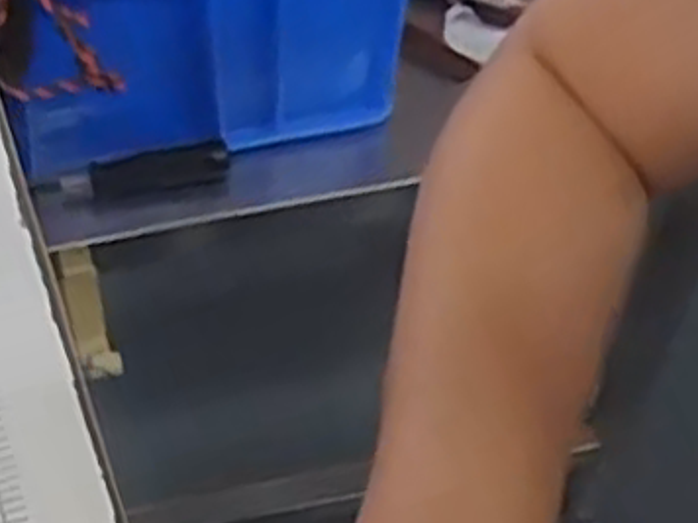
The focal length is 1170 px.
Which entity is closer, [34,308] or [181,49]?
[34,308]

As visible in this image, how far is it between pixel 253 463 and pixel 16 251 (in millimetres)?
919

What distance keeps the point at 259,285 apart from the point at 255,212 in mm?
409

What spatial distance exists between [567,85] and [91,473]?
19.5cm

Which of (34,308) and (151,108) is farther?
(151,108)

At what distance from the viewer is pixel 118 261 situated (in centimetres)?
71.4

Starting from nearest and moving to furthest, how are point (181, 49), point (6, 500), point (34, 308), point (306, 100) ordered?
point (6, 500)
point (34, 308)
point (181, 49)
point (306, 100)

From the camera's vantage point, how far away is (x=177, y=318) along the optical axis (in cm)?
109.2

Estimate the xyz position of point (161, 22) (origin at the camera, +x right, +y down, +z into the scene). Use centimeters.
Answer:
(-10.6, -13.5, 66.3)

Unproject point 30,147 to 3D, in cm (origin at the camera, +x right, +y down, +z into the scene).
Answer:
(-19.5, -7.1, 70.4)

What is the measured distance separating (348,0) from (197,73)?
0.10 metres

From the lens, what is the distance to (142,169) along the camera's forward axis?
2.376 feet

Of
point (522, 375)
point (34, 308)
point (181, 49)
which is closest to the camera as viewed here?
point (34, 308)

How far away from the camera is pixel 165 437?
3.790 feet

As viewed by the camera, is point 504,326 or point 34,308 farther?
point 504,326

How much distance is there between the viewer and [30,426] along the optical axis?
0.927 ft

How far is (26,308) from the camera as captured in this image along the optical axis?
310 millimetres

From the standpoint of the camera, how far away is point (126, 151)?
72.9 centimetres

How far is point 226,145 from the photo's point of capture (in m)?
0.74

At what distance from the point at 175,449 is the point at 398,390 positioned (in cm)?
86.0

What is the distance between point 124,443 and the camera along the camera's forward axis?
1.13 m

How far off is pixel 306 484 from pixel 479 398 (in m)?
0.69

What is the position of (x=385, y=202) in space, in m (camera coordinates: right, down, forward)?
(0.021, -0.037, 0.765)
